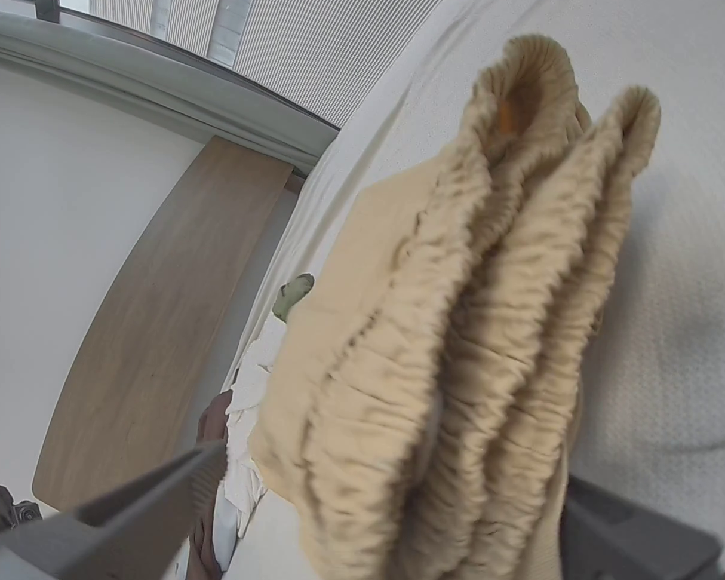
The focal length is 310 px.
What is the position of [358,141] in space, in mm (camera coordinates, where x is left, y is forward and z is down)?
(7, 613, -310)

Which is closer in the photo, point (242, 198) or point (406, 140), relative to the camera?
point (406, 140)

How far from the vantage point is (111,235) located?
919 millimetres

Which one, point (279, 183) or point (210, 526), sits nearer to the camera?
point (210, 526)

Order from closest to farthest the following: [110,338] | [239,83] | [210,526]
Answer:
[210,526] → [110,338] → [239,83]

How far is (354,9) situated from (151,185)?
3.249 feet

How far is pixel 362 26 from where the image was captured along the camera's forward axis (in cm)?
83.2

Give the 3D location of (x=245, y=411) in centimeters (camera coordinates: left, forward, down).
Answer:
(14.5, 35.6, 15.2)

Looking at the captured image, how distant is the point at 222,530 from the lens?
12.54 inches

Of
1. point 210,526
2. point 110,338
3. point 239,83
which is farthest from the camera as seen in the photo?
point 239,83

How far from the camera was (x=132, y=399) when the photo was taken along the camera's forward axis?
29.91 inches

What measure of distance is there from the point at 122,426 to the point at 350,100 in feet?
4.523

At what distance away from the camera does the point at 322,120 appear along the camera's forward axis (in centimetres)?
119.0

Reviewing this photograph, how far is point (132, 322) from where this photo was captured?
83.2cm

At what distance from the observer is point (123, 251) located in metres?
0.927

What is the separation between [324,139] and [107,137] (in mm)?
958

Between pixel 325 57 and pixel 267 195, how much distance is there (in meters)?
0.574

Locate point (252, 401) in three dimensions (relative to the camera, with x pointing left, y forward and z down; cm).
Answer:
(13.4, 35.5, 13.6)

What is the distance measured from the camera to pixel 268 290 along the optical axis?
0.851 m

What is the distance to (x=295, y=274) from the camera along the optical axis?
560 millimetres

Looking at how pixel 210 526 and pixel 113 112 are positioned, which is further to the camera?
pixel 113 112

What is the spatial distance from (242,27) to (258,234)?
796 millimetres

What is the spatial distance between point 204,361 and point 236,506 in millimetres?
661
